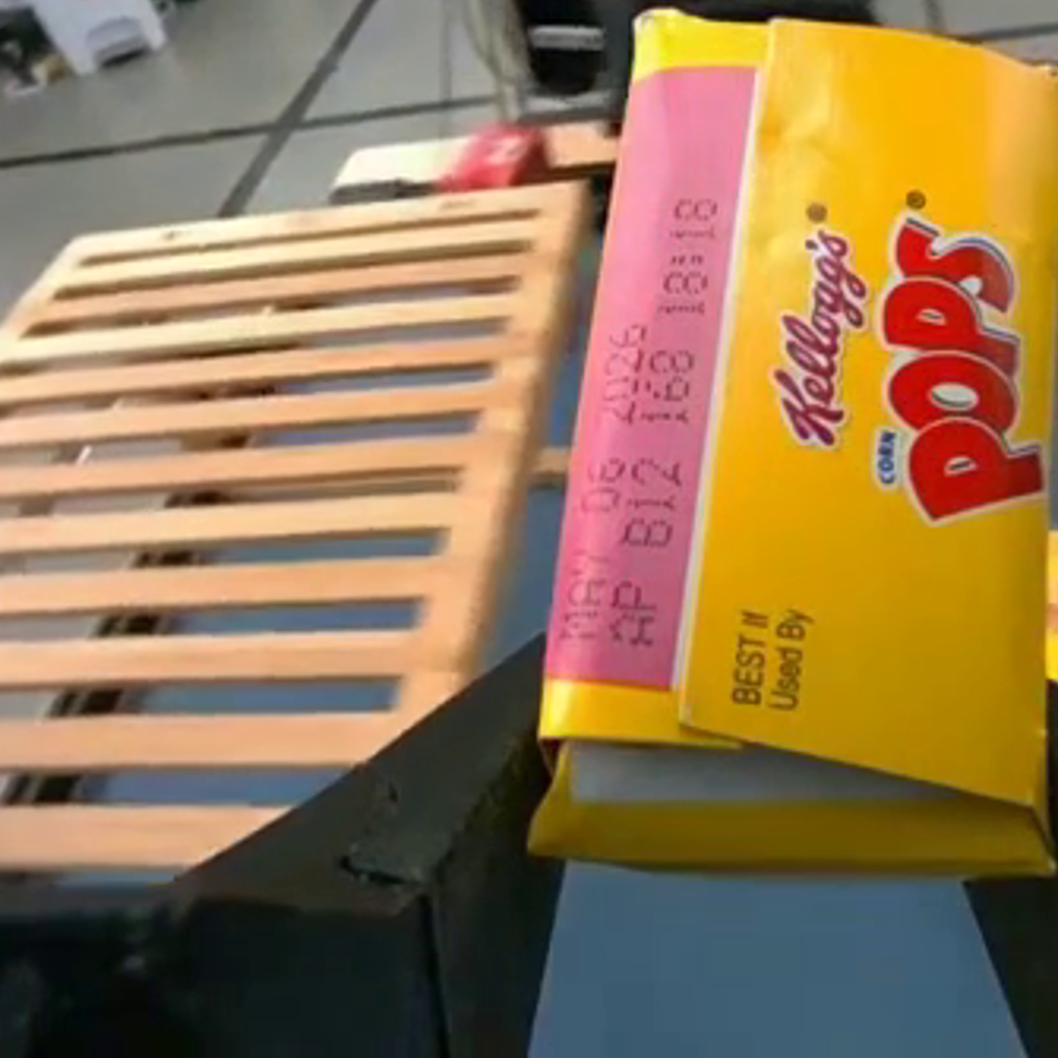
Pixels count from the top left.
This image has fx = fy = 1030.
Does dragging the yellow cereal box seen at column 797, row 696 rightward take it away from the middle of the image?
Yes.

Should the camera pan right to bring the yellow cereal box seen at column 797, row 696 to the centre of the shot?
Yes.

